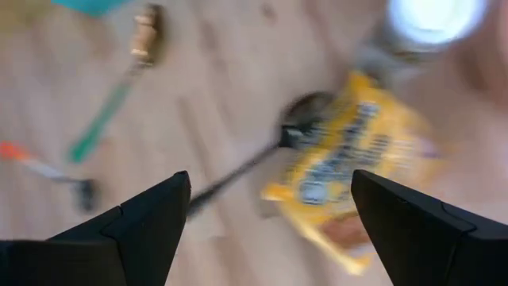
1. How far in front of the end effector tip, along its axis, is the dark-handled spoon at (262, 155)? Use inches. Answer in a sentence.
The approach-axis offset between the TCP and the dark-handled spoon at (262, 155) is 5.8 inches.
